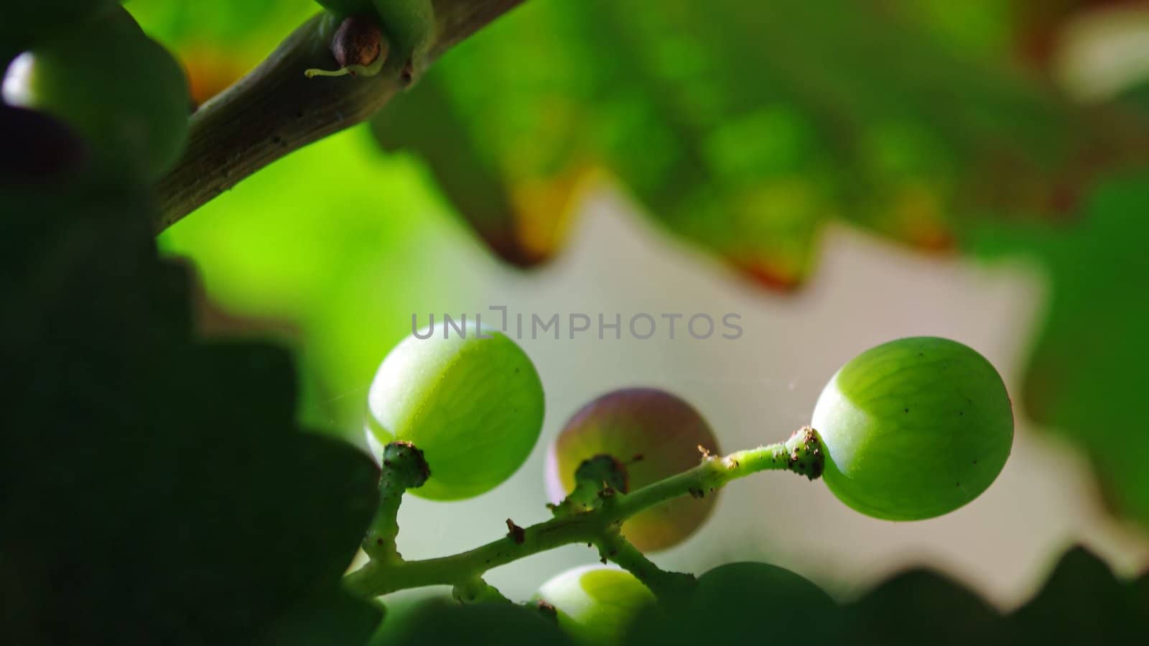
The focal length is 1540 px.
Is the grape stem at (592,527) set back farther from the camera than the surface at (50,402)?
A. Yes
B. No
A.
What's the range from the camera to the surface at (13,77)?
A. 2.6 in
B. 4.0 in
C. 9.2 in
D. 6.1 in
B.
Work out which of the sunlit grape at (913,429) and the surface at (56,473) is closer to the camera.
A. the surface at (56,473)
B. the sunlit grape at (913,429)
A.
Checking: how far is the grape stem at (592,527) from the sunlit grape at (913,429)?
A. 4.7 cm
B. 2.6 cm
B.
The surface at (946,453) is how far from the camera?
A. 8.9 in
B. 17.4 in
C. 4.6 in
C.
